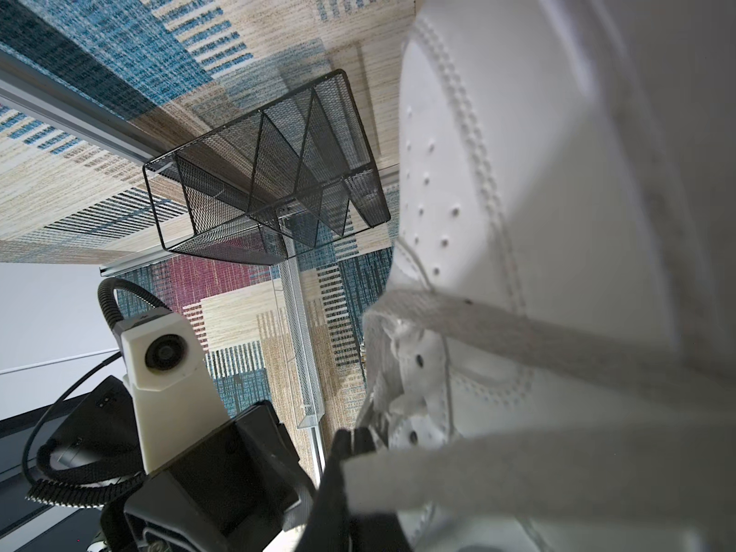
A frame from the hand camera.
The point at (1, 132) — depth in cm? 34.9
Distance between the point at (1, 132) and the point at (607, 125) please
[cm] 58.4
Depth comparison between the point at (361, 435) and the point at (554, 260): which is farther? point at (361, 435)
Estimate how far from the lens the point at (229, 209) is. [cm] 50.3
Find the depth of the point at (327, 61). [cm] 40.1
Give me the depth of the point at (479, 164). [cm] 6.2
